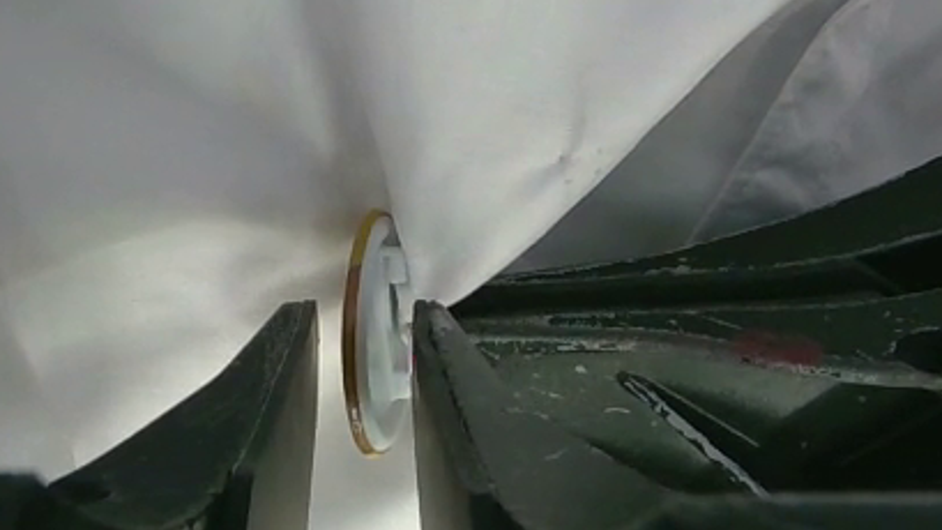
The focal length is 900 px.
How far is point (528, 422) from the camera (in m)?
0.093
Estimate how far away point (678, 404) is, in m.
0.163
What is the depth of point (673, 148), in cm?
18.0
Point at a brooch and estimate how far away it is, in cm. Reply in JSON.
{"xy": [371, 362], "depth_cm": 15.5}
